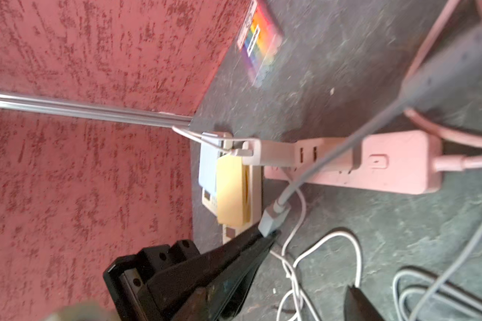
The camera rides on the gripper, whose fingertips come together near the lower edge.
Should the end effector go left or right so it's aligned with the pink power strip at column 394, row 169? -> Right, no doubt.
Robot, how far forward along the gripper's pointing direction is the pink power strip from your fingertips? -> That'd be 11.1 cm.
